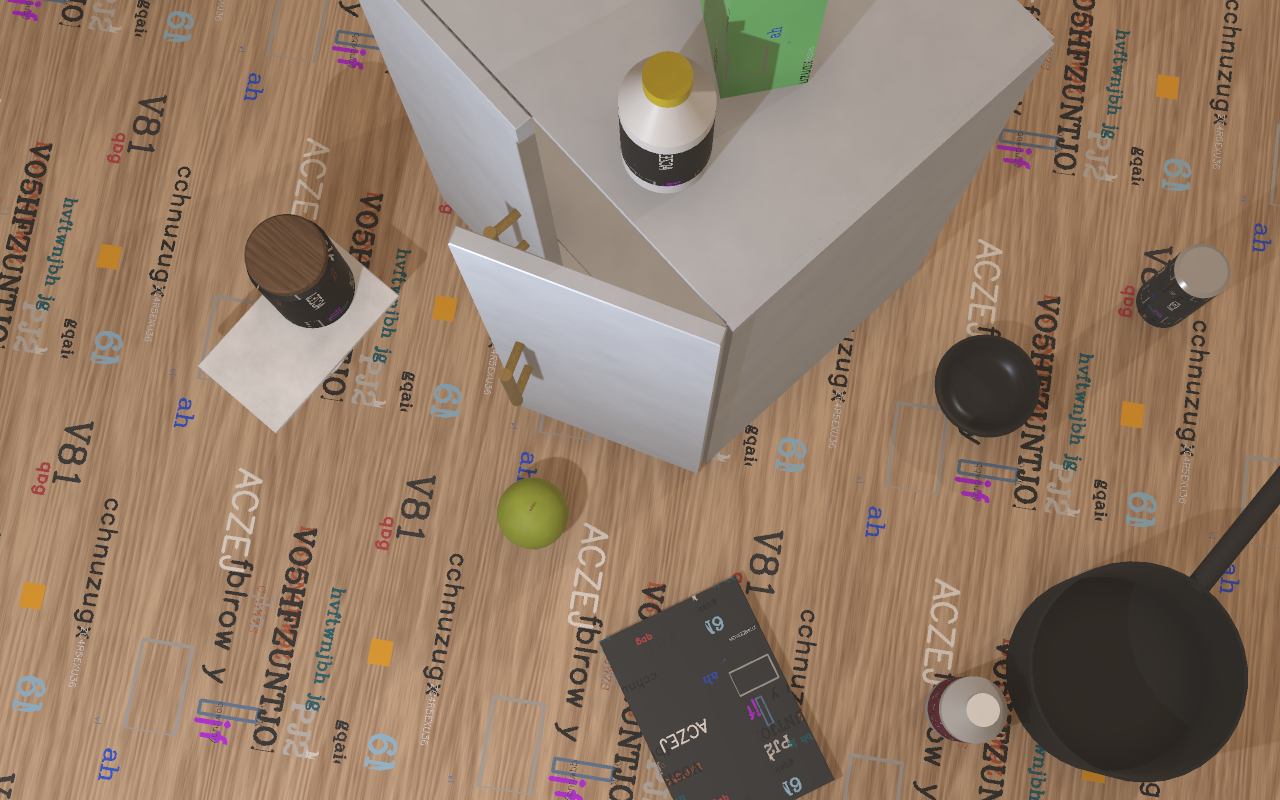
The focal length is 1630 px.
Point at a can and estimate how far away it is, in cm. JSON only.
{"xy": [1183, 286], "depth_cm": 154.1}
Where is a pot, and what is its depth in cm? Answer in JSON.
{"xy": [1136, 662], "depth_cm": 160.3}
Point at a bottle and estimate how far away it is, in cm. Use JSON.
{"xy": [666, 122], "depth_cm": 97.2}
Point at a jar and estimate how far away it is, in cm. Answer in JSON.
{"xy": [299, 270], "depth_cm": 147.4}
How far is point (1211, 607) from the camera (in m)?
1.521
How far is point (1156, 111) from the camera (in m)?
1.710
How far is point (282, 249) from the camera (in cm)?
147.8
